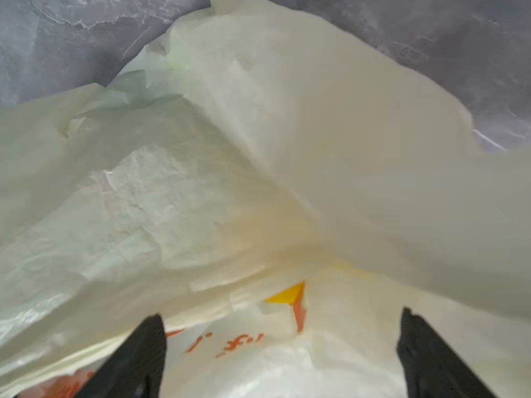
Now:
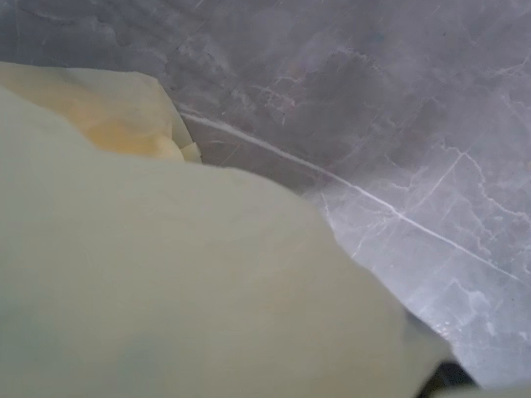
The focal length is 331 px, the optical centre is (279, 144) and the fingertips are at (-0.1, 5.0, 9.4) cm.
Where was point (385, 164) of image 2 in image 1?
[505, 113]
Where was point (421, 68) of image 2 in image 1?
out of view
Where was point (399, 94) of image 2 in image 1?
[525, 56]
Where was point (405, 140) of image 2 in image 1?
[526, 95]
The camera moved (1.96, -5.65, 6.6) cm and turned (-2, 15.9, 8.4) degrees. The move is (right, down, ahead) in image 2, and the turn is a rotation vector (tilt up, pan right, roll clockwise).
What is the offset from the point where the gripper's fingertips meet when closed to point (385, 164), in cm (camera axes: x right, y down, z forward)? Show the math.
In image 1: (505, 113)
Lens distortion: small
With the camera's turn undone = (505, 113) rotated by (2, -15.9, -8.4) degrees = (384, 84)
Shift in y = 84 - 164 = -80 px
Pixels from centre = 84 - 144 = -60 px
Depth = (focal length * move down - pixels from centre * move ahead) / shift = (331 * (-5.65) - (-60) * 6.6) / (-80) = (-1870.15 - (-396)) / (-80) = -1474.15 / (-80) = 18.4 cm
Right of the camera = (x - centre x) * depth / focal length = (385 - 279) * 18.4 / 331 = 5.9 cm
Down from the camera = (y - centre y) * depth / focal length = (164 - 144) * 18.4 / 331 = 1.1 cm
From the fingertips = (right, down, depth) - fingertips = (5.9, 1.1, 18.4) - (-0.1, 5.0, 9.4) = (6.0, -3.9, 9.0) cm
Is that point where the fingertips would close? no
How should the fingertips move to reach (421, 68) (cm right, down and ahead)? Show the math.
In image 1: out of view, so can't triangulate
Estimated depth ≈ 19.2 cm
Right of the camera ≈ 8.2 cm
Down from the camera ≈ -4.1 cm
From the fingertips = (right, down, depth) - fingertips = (8.2, -4.1, 19.2) - (-0.1, 5.0, 9.4) = (8.3, -9.1, 9.8) cm
Is that point where the fingertips would close? no
